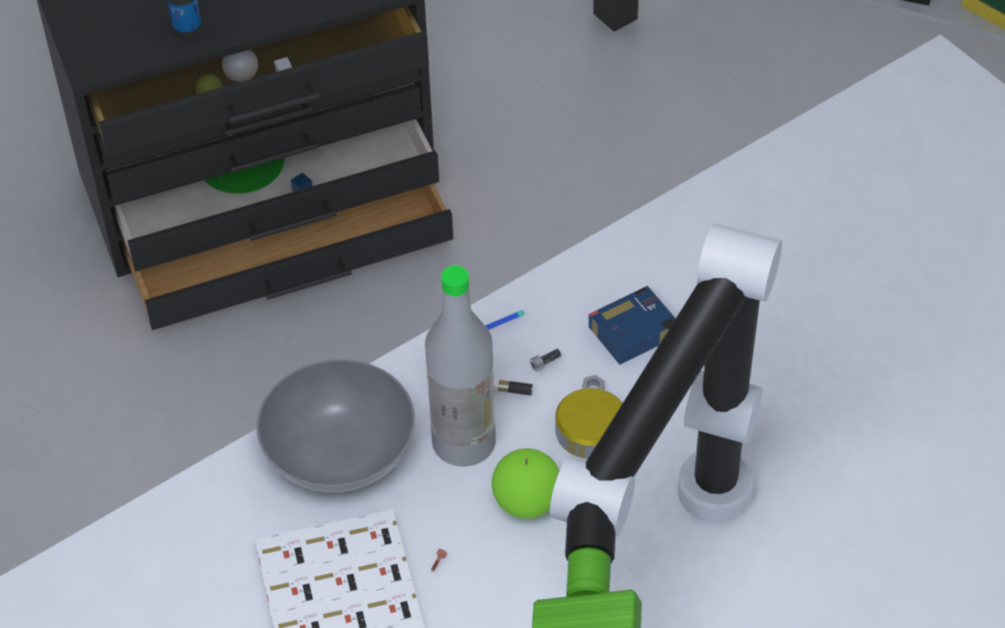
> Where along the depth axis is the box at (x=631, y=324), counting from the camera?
~2.63 meters
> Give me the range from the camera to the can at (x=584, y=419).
~2.53 meters
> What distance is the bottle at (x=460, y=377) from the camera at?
~2.40 meters
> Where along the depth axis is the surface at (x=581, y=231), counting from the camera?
~3.69 meters
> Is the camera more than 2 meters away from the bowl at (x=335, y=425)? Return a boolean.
True
